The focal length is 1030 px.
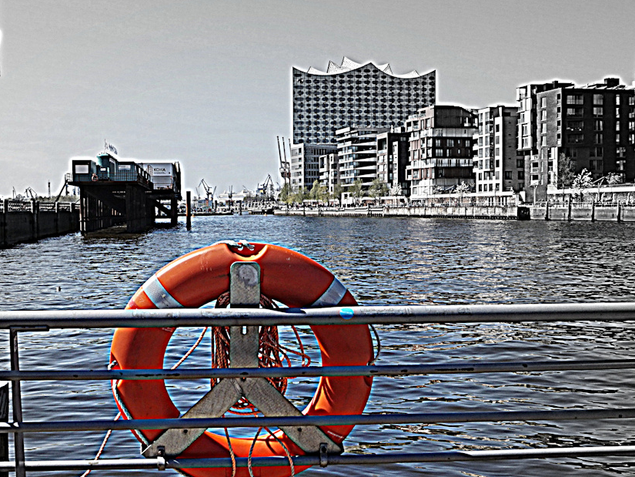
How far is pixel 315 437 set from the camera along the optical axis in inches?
111

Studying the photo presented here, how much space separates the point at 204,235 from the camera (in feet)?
229

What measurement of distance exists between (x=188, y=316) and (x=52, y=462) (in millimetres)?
568

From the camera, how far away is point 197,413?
268cm

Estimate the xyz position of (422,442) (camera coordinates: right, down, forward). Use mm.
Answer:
(894, 1730, 8671)

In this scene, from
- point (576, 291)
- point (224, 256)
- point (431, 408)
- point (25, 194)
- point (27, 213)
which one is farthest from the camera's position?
point (25, 194)

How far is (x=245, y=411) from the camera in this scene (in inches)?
150

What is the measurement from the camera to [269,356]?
297 centimetres

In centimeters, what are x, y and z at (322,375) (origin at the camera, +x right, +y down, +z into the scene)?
(1, 32, 241)

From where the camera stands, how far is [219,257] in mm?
2703

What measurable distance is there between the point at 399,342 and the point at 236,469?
38.2ft

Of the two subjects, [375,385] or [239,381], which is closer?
[239,381]

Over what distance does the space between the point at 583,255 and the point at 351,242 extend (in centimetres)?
1990

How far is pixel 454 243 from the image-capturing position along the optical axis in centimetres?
5175

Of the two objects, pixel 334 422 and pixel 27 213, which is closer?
pixel 334 422

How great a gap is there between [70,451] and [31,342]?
6434 millimetres

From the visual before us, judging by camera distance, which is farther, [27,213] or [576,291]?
[27,213]

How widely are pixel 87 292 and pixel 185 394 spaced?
41.9 ft

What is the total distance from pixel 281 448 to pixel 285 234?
65876mm

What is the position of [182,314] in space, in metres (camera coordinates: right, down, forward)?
(-0.31, 0.17, 2.31)

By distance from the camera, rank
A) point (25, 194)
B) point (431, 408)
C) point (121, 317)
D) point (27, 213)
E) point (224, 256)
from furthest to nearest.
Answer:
point (25, 194), point (27, 213), point (431, 408), point (224, 256), point (121, 317)

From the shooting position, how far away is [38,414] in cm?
905

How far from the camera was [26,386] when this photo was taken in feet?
33.7
